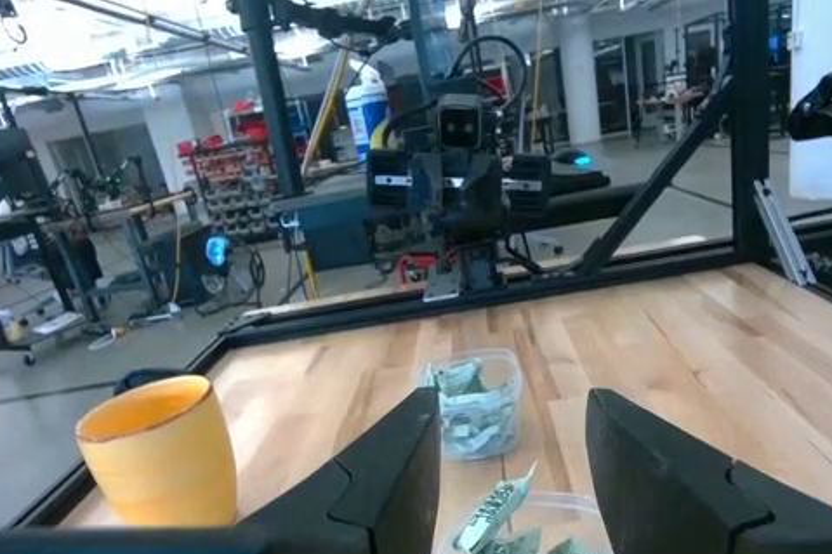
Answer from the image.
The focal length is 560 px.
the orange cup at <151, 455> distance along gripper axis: 18 centimetres.
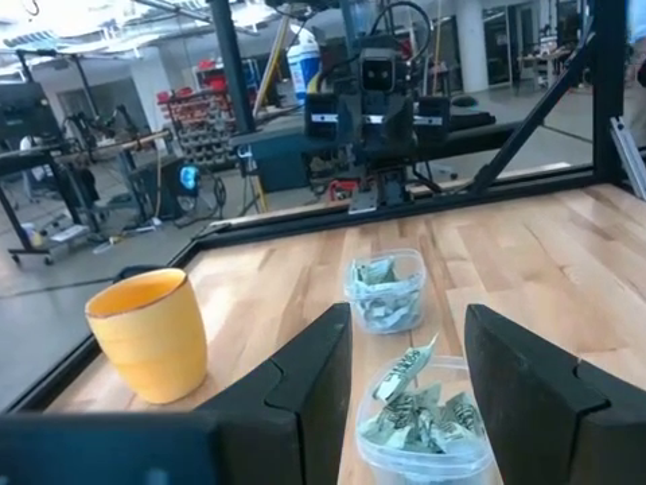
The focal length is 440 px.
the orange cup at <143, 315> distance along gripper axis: 18 centimetres.
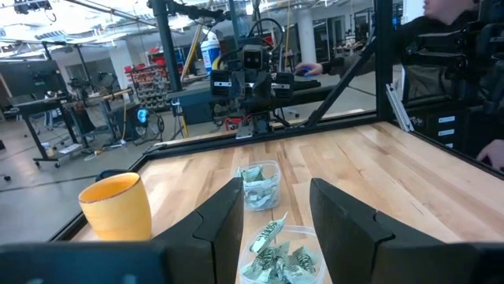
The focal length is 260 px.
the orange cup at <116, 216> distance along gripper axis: 17 centimetres.
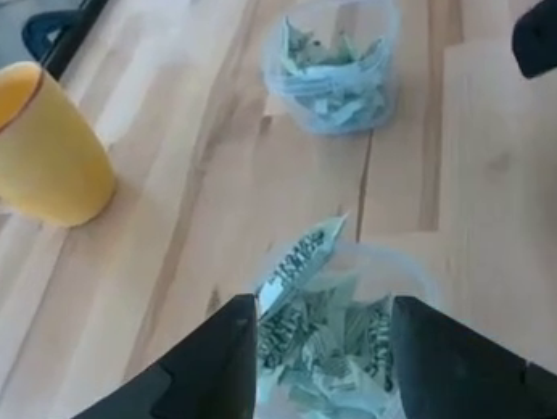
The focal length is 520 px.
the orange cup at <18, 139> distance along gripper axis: 23 centimetres.
